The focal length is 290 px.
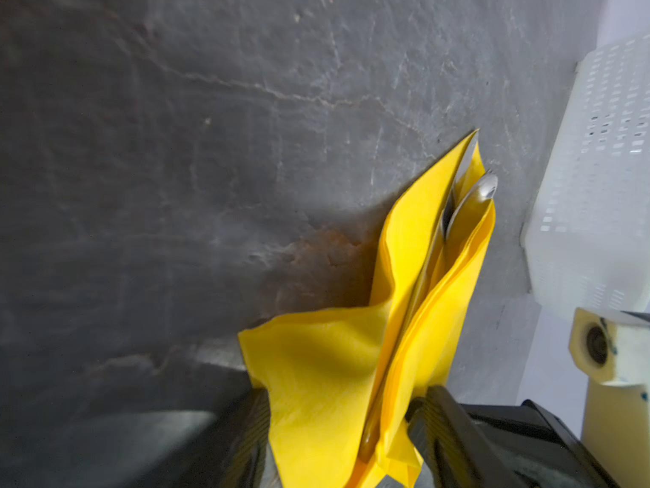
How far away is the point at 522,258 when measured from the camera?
0.343 meters

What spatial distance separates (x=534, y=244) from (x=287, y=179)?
0.321 meters

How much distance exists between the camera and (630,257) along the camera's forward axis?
9.02 inches

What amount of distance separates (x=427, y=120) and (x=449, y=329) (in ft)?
0.365

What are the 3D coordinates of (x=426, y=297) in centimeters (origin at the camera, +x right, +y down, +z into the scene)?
(5.5, 2.7, 15.2)

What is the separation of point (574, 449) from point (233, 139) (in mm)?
213

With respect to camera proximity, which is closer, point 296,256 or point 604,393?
point 296,256

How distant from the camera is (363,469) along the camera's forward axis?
0.451 feet

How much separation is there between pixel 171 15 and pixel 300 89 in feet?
0.117

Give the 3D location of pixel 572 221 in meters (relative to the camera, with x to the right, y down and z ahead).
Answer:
(0.251, -0.021, 0.276)

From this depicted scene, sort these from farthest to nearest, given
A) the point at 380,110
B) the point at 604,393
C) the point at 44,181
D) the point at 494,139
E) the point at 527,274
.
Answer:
the point at 527,274, the point at 494,139, the point at 604,393, the point at 380,110, the point at 44,181

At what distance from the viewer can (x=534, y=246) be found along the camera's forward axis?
303 millimetres

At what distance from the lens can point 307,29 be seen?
85 mm

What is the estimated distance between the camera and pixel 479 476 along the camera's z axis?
0.059m

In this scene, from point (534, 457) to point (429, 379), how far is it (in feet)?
0.185

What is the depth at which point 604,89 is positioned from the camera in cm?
31.5

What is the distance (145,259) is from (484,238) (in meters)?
0.165

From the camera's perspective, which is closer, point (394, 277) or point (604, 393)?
point (394, 277)

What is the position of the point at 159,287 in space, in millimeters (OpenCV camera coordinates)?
(-40, 10, 71)

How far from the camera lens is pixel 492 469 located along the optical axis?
0.198ft

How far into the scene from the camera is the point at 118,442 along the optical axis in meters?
0.072

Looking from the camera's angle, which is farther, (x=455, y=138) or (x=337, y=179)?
(x=455, y=138)

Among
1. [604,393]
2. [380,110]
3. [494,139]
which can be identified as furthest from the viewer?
[494,139]
